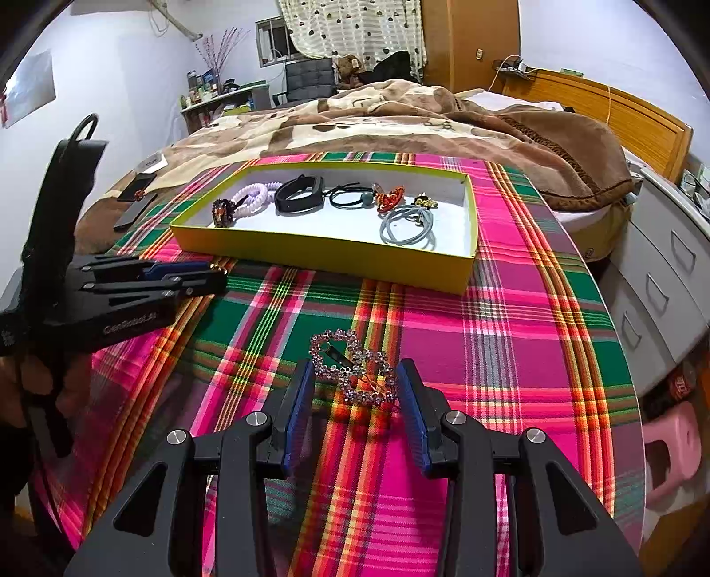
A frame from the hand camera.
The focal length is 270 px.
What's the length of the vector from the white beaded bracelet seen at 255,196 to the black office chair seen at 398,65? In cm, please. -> 246.9
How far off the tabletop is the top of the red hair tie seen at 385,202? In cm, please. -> 1.7
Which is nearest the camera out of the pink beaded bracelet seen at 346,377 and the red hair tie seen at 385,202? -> pink beaded bracelet
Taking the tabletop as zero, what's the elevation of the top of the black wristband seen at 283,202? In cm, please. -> 1.8
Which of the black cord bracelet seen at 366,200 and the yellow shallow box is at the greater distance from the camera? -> black cord bracelet
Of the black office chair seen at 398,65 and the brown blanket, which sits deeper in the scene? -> black office chair
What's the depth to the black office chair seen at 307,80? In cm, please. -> 185.1
